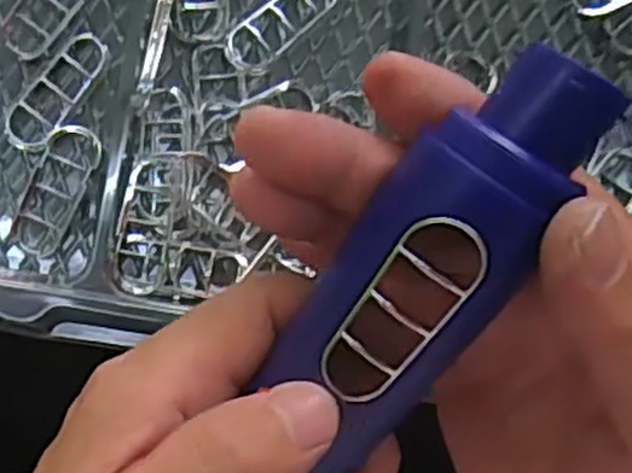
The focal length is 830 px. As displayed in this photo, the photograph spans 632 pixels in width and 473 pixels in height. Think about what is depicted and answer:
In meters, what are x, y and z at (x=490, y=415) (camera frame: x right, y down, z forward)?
(0.047, 0.050, 0.246)

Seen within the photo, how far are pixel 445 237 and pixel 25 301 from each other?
16.2 cm

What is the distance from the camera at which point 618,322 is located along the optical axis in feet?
0.604

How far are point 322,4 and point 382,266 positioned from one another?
173 millimetres

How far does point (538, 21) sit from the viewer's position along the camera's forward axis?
35.4cm

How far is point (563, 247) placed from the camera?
18.3cm

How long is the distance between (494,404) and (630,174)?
14.4 centimetres

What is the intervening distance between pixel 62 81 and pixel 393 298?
18.6cm

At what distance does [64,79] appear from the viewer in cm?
31.9

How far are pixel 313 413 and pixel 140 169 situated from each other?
0.153 m

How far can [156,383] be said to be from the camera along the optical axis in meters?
0.203

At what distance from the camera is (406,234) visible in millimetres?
194

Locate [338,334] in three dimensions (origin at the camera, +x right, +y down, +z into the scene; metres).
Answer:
(0.005, 0.023, 0.202)

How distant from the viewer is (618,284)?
0.186m

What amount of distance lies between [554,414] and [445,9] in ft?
0.602

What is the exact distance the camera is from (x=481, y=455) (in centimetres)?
25.0

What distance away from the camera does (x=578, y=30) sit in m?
0.355

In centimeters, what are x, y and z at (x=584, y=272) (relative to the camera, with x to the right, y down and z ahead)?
(5.3, 0.7, 18.3)
